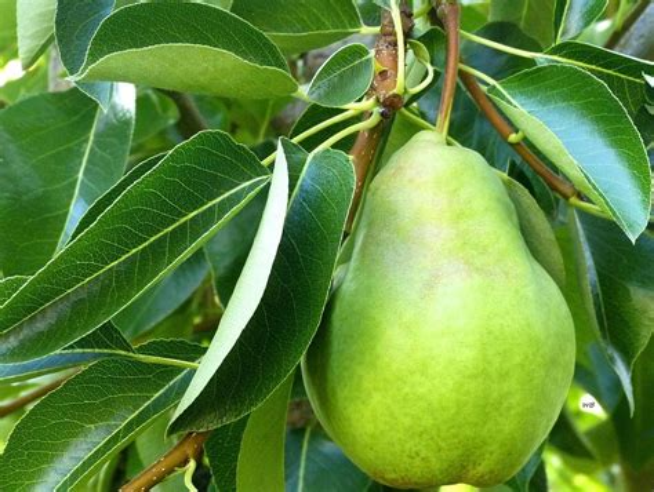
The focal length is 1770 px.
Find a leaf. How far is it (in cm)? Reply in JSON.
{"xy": [282, 296], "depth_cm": 49.9}
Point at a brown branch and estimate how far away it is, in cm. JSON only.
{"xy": [518, 145], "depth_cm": 57.1}
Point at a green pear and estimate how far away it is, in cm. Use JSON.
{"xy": [440, 330], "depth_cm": 47.6}
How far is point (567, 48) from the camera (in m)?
0.572
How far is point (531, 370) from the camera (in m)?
0.484
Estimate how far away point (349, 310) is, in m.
0.497
